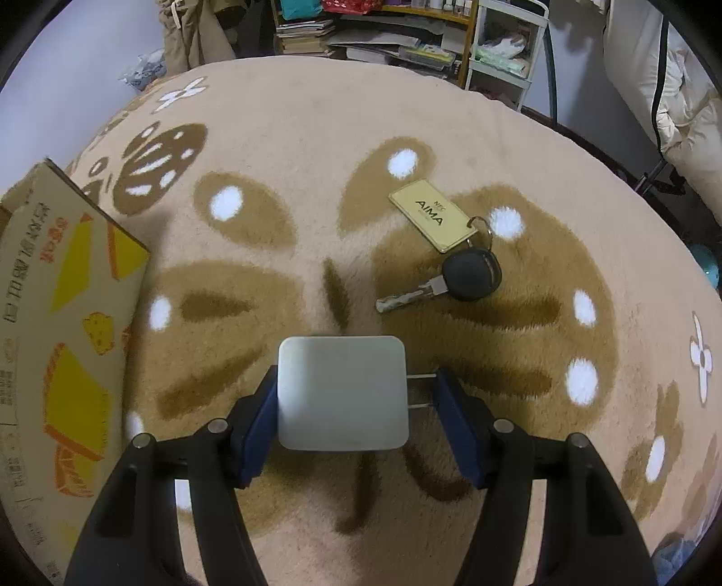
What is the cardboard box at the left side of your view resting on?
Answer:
It is on the beige and brown patterned fabric.
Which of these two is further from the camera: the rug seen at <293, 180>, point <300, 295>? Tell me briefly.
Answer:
The rug seen at <293, 180>.
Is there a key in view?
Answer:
Yes, there is a key with a dark head lying on the patterned fabric.
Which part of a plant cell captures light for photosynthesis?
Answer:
The chloroplast
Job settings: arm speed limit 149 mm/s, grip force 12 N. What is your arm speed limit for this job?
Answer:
Your arm speed limit is 149 mm/s.
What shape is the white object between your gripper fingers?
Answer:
It is a rectangle with rounded corners.
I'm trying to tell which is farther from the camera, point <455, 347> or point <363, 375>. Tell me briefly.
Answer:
Point <455, 347> is the more distant one.
